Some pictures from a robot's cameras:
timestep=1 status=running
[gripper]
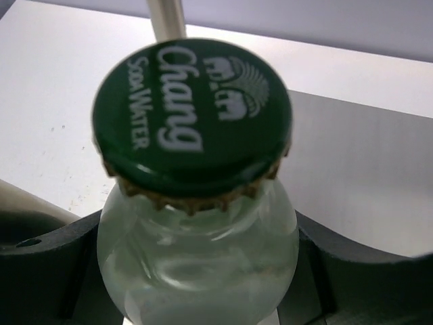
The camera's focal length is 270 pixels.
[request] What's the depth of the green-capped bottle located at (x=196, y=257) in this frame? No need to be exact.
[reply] 7 centimetres
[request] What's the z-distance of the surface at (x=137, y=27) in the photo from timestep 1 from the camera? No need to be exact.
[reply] 38 centimetres
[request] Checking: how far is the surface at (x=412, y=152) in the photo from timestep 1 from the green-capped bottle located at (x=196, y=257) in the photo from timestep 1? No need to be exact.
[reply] 23 centimetres
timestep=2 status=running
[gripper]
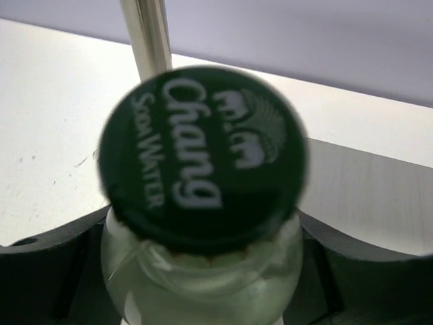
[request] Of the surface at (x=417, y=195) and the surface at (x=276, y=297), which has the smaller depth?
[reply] the surface at (x=276, y=297)
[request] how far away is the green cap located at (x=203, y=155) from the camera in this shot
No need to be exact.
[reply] 9 centimetres
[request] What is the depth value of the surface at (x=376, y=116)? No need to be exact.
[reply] 32 centimetres
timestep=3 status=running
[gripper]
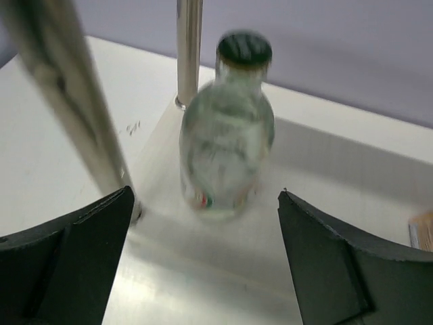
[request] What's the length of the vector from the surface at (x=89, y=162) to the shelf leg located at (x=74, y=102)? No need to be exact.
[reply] 5 centimetres
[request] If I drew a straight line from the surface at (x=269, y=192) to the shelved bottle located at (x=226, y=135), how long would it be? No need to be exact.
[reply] 14 centimetres
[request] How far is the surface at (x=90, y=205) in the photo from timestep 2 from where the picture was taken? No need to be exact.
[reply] 26 centimetres
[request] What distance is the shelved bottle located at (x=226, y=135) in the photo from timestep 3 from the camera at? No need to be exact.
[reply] 15 centimetres
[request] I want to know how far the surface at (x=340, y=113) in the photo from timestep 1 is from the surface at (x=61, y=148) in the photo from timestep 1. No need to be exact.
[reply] 30 centimetres
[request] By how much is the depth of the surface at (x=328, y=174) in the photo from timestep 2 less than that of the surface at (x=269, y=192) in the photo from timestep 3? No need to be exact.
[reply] 6 centimetres
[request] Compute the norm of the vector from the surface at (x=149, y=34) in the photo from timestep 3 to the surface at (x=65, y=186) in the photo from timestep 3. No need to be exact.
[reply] 29 centimetres
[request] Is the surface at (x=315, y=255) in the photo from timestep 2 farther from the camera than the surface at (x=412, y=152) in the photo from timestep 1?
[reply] no
